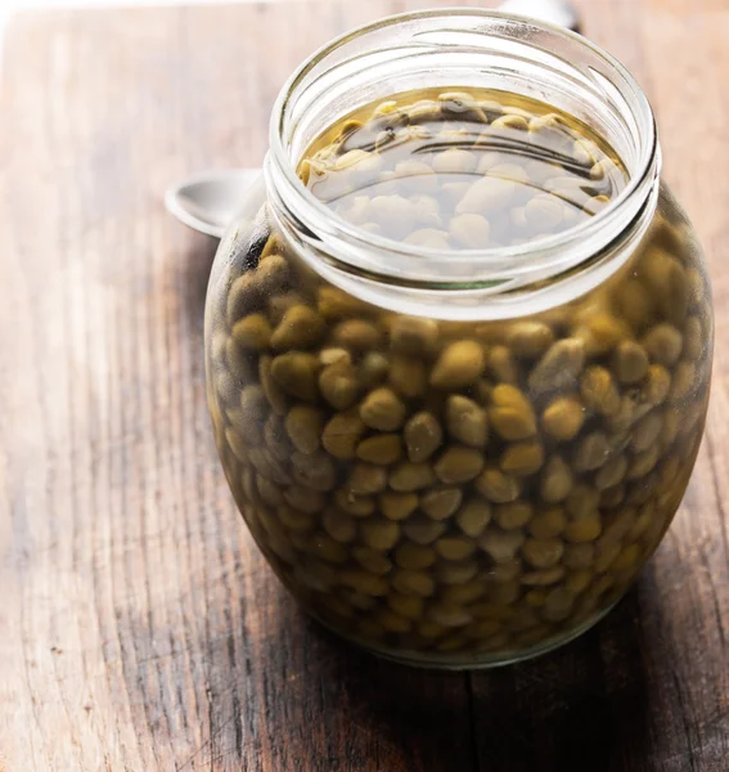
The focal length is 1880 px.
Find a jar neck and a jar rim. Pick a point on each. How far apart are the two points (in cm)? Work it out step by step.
Jar neck: at (462, 67), depth ≈ 33.3 cm
Jar rim: at (493, 255), depth ≈ 28.2 cm
Difference in the image plane ≈ 3.7 cm
Depth difference = 33.3 - 28.2 = 5.1 cm
Distance = √(difference in the image plane² + depth difference²) = √(3.7² + 5.1²) = 6.3 cm
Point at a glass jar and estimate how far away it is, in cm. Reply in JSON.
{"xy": [478, 385], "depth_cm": 29.5}
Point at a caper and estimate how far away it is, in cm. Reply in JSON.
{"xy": [458, 366], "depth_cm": 29.4}
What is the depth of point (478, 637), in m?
0.332
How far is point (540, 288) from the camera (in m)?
0.292
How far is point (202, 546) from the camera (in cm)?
37.5
